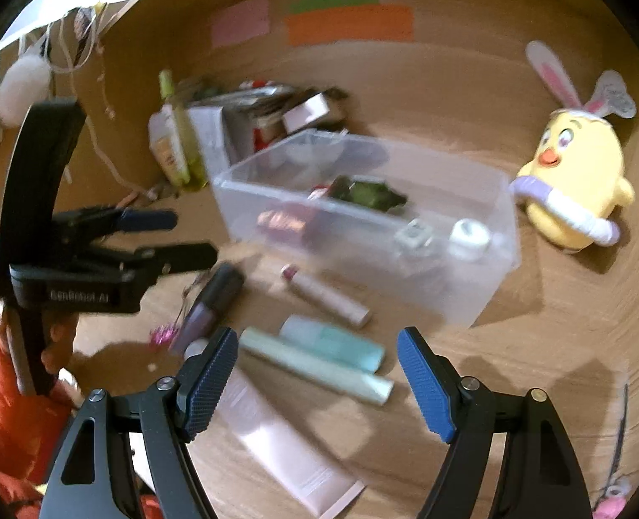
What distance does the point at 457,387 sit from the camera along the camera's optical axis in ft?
0.223

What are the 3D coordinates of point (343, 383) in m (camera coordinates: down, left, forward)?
(0.074, -0.015, 0.143)

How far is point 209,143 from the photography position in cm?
33.7

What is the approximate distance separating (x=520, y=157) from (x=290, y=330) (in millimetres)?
403

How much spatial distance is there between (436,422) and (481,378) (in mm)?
111

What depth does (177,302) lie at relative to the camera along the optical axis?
216 mm

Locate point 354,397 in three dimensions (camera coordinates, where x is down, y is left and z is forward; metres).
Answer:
(0.087, -0.022, 0.145)

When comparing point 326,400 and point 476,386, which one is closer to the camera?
point 476,386

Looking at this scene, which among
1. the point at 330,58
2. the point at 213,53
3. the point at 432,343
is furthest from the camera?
the point at 213,53

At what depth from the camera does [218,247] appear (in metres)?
0.273

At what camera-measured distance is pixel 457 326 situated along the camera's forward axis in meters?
0.175

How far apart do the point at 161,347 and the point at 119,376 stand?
0.053m

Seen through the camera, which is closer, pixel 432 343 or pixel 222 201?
pixel 432 343

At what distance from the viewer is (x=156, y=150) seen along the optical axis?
361 mm

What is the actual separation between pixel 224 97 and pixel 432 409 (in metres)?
0.448

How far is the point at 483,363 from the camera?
0.148 meters

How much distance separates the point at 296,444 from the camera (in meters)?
0.116

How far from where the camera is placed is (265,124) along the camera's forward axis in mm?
342

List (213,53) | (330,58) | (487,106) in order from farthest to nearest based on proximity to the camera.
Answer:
(213,53) > (330,58) > (487,106)

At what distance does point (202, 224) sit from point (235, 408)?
24.7cm

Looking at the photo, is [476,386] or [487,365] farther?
[487,365]

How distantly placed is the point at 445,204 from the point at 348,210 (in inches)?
6.82

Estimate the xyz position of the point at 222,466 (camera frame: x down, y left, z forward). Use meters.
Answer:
(0.126, 0.059, 0.112)
